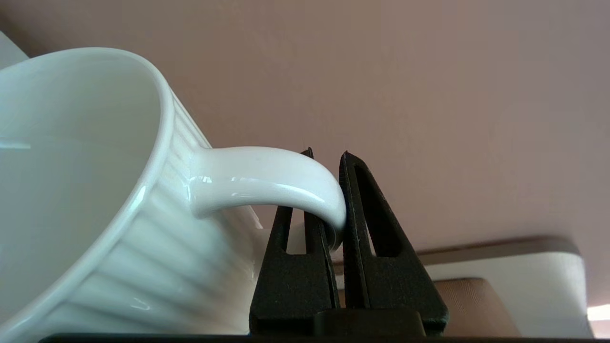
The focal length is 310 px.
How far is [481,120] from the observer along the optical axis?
279 millimetres

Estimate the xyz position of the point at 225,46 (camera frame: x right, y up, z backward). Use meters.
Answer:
(-0.066, 0.104, -0.252)

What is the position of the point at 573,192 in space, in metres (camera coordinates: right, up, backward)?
(0.298, -0.023, -0.337)

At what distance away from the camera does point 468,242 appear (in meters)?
0.441

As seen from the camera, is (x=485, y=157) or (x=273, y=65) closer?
(x=273, y=65)

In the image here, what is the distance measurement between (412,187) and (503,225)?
0.149m

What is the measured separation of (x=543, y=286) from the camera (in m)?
0.465

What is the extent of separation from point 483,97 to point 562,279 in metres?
0.363

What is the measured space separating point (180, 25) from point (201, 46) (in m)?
0.021

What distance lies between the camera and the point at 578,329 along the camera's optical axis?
0.547m

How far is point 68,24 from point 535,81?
38.6cm

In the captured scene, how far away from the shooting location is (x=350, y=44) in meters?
0.239

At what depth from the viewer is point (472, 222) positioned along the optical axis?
40.1 cm

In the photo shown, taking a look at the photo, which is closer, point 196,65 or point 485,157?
point 196,65

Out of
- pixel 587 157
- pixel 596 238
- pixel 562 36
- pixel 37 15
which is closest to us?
pixel 562 36

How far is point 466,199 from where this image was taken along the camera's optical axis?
366 mm

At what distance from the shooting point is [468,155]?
313 mm

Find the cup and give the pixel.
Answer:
(96, 200)
